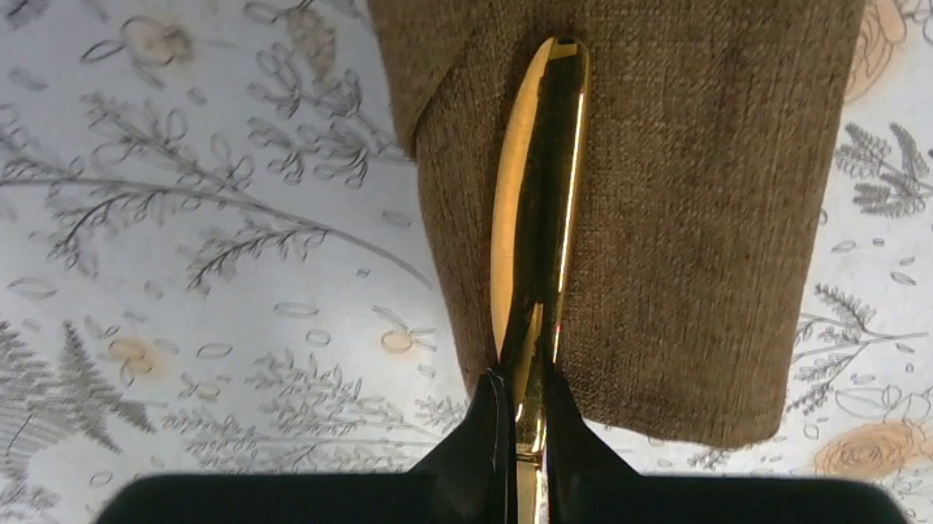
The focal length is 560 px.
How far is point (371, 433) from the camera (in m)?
0.191
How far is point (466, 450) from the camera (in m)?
0.091
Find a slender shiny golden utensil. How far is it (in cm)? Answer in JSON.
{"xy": [543, 143], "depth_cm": 10.7}
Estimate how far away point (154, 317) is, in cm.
15.4
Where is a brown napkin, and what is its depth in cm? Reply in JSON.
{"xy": [718, 64], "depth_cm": 10.6}
